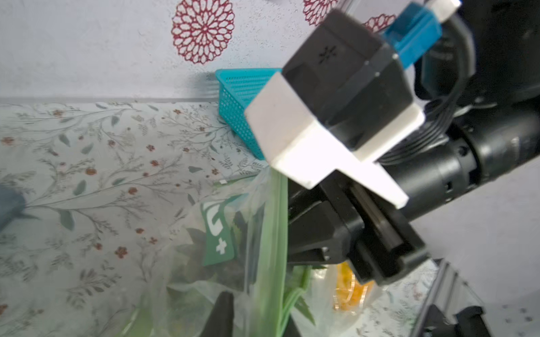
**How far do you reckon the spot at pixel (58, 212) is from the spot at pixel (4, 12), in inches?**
12.0 in

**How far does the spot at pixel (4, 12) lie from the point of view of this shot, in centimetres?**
32.6 cm

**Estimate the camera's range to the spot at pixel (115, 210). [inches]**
13.9 in

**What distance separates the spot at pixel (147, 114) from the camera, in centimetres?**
51.0 cm

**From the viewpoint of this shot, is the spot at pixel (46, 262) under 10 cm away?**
no

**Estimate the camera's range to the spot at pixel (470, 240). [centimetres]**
66.9 cm

